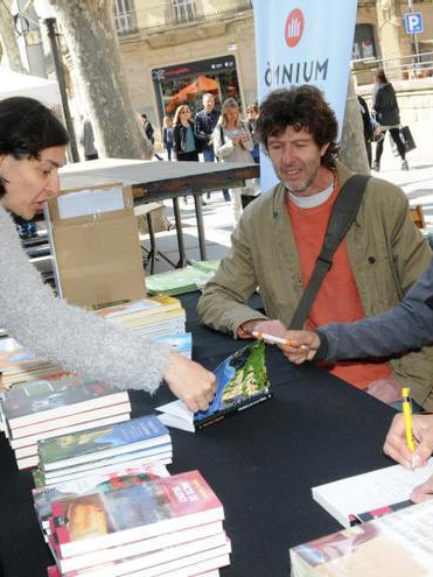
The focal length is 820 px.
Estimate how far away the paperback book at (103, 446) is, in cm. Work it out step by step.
Opposite edges: (39, 457), (166, 427)
Physical size ≈ 27.9 cm
Size in pixels = √((166 - 39)² + (457 - 427)²) = 130 px
Depth = focal length · physical size / size in pixels = 820 · 27.9 / 130 = 176.0 cm
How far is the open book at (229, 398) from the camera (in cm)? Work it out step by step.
Opposite edges: (159, 419), (267, 365)
Physical size ≈ 29.9 cm
Size in pixels = √((267 - 159)² + (419 - 365)²) = 121 px
Depth = focal length · physical size / size in pixels = 820 · 29.9 / 121 = 202.6 cm
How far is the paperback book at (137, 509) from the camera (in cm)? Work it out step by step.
Opposite edges: (51, 533), (214, 491)
Physical size ≈ 27.3 cm
Size in pixels = √((214 - 51)² + (533 - 491)²) = 168 px
Depth = focal length · physical size / size in pixels = 820 · 27.3 / 168 = 133.2 cm
